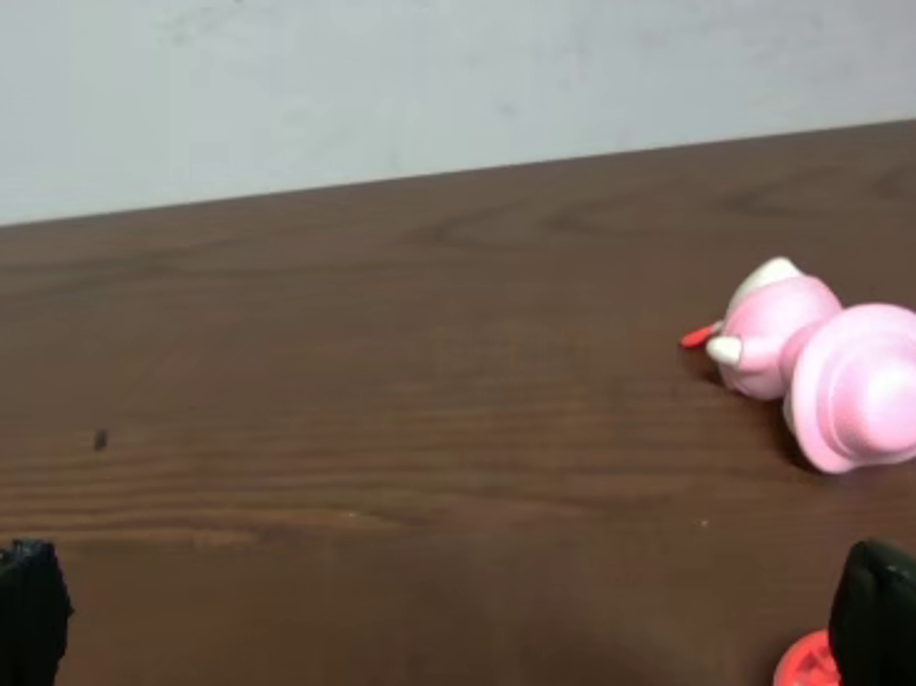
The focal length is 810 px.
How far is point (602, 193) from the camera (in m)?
0.556
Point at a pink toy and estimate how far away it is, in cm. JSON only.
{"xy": [859, 367], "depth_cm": 29.4}
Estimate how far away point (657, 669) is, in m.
0.260
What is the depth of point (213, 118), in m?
0.601
